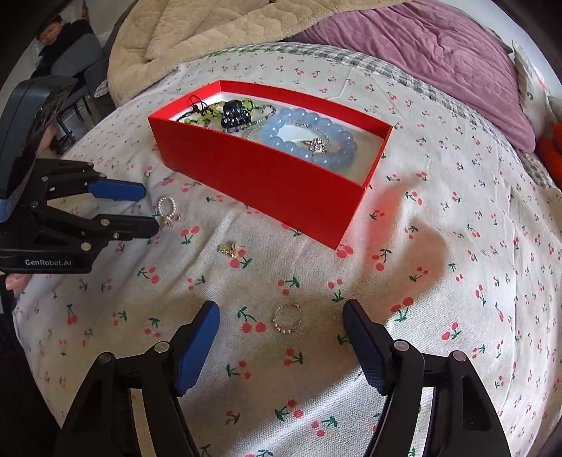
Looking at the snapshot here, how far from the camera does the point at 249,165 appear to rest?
0.119 m

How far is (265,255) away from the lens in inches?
5.33

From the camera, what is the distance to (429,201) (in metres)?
0.157

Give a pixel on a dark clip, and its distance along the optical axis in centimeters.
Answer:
(234, 114), 13.9 centimeters

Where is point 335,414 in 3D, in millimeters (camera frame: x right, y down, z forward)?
(27, 85, 84)

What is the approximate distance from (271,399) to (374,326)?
2.36 inches

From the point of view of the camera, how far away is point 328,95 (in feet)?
0.821

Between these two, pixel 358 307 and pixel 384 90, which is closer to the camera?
pixel 358 307

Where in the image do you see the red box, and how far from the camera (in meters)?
(267, 176), 0.119 meters

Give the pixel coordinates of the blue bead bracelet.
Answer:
[309, 135]

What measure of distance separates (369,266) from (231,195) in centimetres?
10.8

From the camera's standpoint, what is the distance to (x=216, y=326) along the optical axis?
0.352 ft

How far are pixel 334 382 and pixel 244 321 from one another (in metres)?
0.060

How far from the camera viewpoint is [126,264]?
12.8 cm

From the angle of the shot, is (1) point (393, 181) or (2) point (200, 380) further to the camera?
(1) point (393, 181)

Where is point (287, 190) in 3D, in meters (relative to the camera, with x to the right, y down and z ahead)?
(0.003, -0.032, 0.120)

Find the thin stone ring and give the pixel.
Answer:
(288, 318)

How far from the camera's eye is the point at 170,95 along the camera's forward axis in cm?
26.3

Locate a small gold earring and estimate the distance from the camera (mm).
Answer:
(230,249), 137 mm

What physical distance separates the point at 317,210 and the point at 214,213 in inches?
2.90

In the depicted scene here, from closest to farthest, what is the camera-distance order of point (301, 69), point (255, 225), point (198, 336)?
point (198, 336)
point (255, 225)
point (301, 69)

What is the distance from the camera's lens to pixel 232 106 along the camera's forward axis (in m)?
0.136
